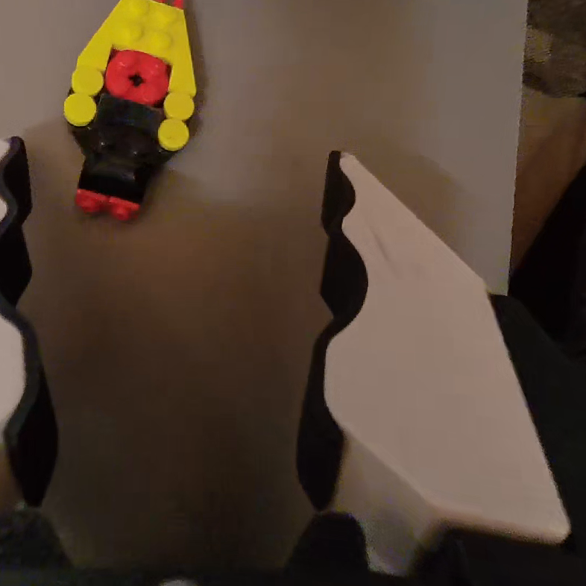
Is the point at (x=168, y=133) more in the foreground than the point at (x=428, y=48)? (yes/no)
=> yes
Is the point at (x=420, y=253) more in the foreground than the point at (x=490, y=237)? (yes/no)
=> yes
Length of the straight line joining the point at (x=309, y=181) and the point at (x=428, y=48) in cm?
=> 7cm
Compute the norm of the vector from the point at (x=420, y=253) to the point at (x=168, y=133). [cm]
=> 7cm
